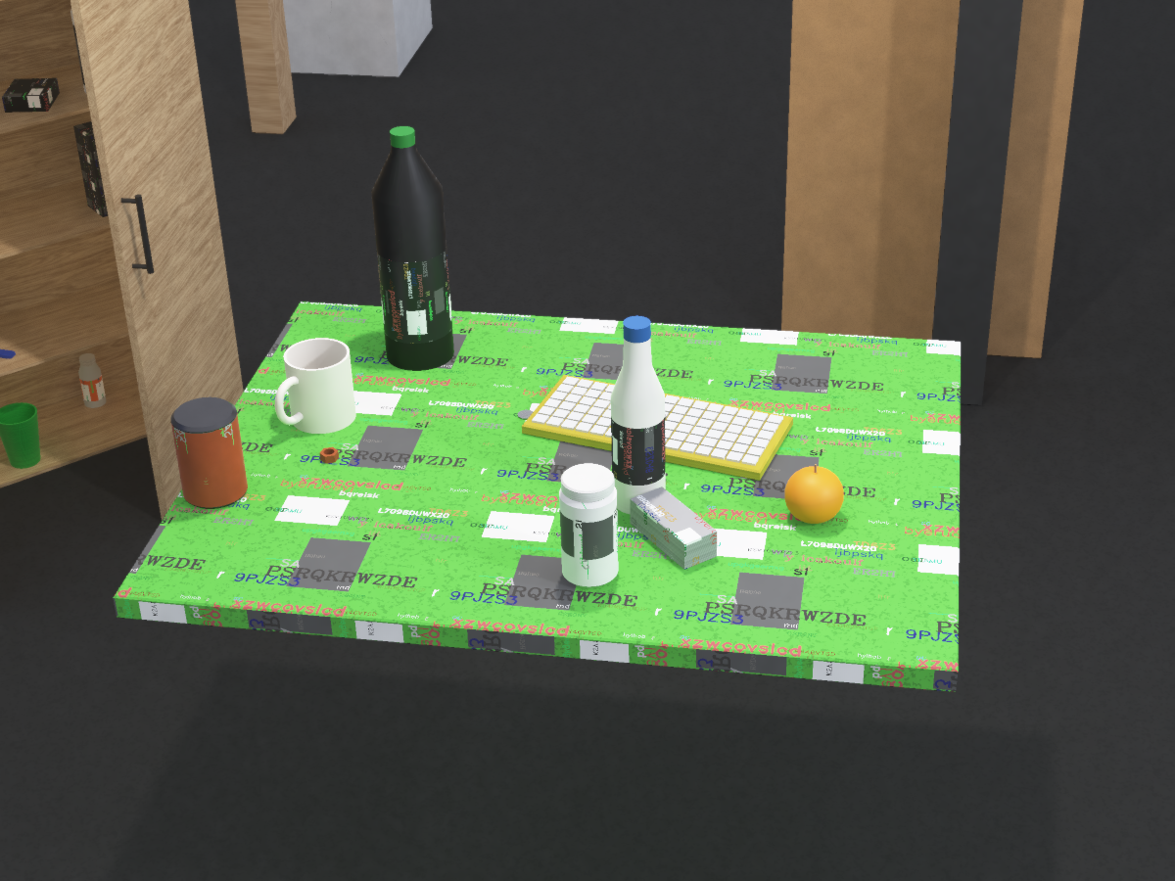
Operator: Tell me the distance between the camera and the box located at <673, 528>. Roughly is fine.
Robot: Approximately 2.0 meters.
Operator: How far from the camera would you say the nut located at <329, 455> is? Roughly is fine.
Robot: I'd say 2.2 meters.
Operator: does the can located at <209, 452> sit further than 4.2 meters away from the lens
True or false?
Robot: False.
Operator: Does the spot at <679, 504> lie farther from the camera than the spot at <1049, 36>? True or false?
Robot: False.
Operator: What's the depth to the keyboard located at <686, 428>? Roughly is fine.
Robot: I'd say 2.2 meters.
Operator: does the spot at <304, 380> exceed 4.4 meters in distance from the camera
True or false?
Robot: False.
